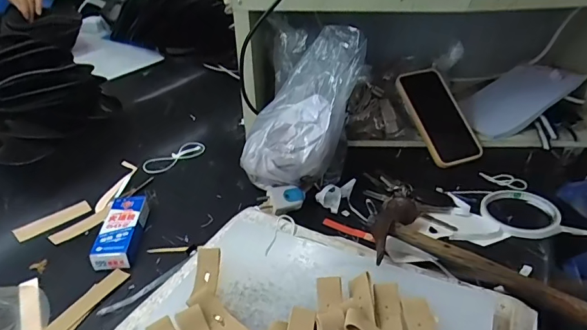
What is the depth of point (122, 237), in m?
0.500
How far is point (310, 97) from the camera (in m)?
0.526
